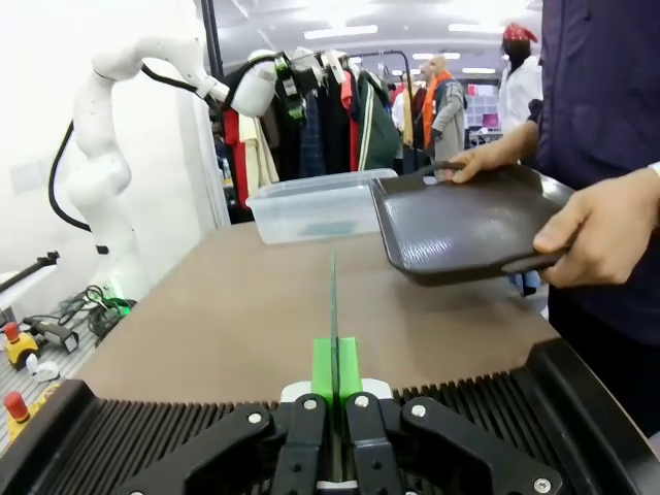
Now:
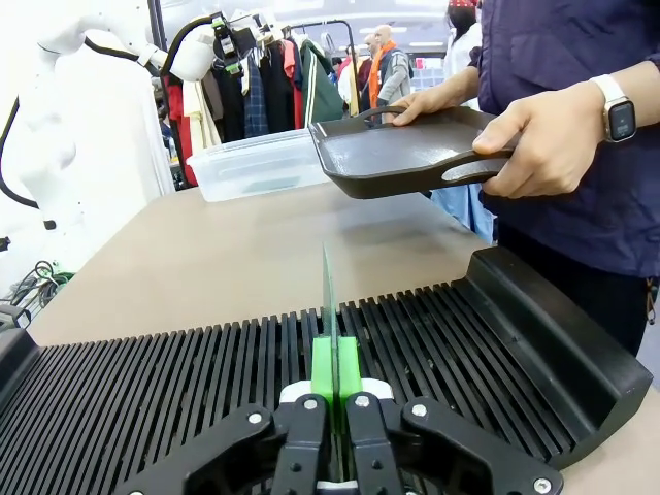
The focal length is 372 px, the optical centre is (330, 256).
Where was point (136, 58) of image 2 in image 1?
[195, 89]
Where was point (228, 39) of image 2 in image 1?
[290, 80]
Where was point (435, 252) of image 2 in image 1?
[493, 326]
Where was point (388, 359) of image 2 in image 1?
hidden
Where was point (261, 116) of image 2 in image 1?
[317, 146]
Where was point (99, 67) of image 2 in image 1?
[155, 88]
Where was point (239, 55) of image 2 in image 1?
[301, 96]
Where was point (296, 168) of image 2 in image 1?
[353, 211]
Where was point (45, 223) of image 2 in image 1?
[98, 247]
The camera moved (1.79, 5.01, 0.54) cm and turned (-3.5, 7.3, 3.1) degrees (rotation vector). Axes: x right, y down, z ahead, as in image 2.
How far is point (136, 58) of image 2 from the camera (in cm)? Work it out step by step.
Match in image 1: (195, 89)
Lens distortion: too large to triangulate
Estimated depth ≈ 76.8 cm
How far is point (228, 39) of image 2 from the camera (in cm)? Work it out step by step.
Match in image 1: (290, 80)
Lens distortion: too large to triangulate
Estimated depth ≈ 64.6 cm
